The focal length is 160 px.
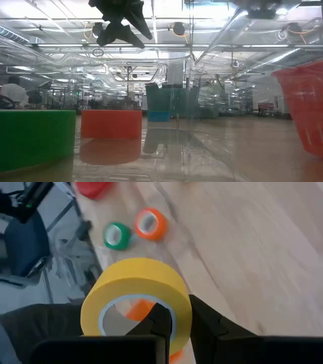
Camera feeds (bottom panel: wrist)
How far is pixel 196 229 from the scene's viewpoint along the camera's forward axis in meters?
0.30

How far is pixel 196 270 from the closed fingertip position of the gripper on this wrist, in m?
0.20

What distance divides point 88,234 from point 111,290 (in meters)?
0.42

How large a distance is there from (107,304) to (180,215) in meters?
0.28

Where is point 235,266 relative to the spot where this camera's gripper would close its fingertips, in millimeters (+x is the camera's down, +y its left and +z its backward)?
(-32, -111, -162)

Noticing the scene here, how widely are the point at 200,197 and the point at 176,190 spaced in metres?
0.06

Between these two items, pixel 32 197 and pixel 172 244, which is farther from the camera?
pixel 32 197

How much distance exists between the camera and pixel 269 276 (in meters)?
0.25

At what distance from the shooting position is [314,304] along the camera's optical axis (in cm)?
22.2

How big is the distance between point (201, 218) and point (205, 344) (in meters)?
0.27

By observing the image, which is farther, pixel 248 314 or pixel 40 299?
pixel 40 299

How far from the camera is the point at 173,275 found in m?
0.09

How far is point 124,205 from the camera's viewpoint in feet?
1.28

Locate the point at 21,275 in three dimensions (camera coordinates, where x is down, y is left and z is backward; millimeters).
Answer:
(13, 1082, -1241)

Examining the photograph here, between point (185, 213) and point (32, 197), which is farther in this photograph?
point (32, 197)

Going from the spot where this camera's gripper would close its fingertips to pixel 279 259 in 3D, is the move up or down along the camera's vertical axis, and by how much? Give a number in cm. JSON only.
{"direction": "up", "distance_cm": 3.9}

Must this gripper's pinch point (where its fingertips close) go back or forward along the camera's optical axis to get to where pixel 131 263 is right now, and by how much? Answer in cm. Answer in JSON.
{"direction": "back", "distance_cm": 2.4}

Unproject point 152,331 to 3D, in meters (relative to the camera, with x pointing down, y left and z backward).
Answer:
(0.021, 0.004, -0.061)

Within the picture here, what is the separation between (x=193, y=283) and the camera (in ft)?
0.99

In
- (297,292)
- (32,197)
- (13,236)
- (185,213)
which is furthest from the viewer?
(13,236)

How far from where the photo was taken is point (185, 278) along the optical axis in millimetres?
311

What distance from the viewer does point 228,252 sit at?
27.7 centimetres

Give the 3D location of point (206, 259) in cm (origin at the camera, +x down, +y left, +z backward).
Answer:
(-2.5, -8.0, -29.4)

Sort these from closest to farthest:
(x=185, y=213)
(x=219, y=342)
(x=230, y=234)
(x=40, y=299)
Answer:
(x=219, y=342)
(x=230, y=234)
(x=185, y=213)
(x=40, y=299)

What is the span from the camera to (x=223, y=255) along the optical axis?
0.28 m

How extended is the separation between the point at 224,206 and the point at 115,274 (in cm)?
27.1

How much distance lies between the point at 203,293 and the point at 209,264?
5.3cm
